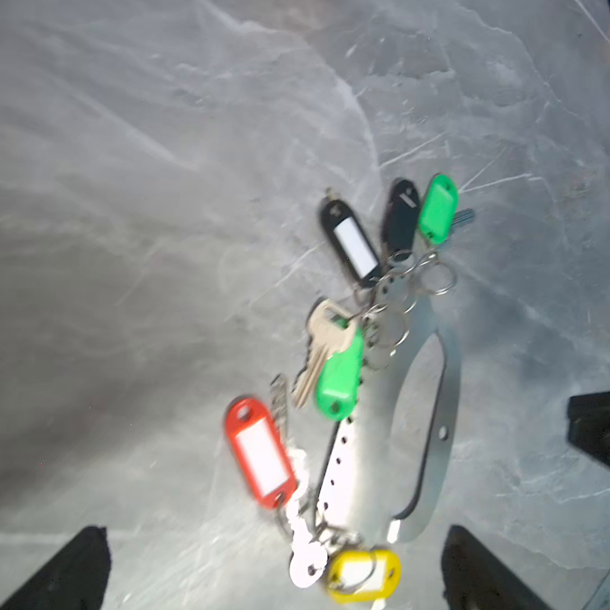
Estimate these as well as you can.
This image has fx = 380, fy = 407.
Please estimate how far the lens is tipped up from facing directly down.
~32 deg
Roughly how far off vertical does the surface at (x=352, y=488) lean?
~87 deg
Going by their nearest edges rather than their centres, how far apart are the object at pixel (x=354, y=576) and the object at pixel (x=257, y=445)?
~4.0 cm
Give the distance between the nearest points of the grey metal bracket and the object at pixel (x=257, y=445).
~1.9 cm
